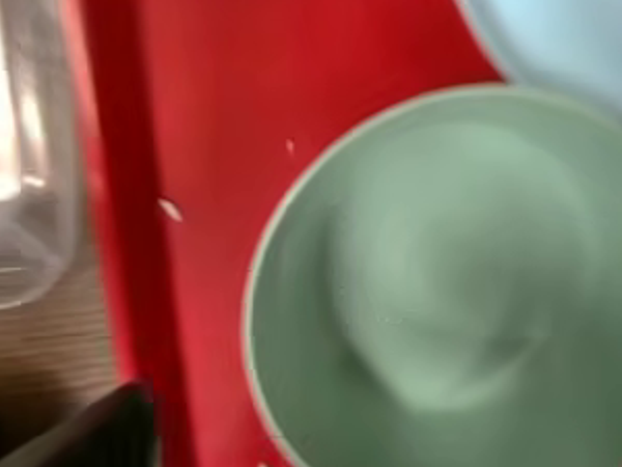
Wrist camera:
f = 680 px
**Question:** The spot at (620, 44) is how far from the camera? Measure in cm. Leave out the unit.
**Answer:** 19.3

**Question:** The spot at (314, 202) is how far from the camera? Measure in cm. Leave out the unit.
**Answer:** 19.6

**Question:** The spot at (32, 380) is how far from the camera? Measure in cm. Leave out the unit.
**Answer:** 22.9

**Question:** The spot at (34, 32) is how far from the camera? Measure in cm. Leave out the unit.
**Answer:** 19.3

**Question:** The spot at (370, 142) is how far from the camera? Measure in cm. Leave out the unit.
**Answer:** 20.1

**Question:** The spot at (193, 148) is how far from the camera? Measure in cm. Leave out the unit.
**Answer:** 20.6

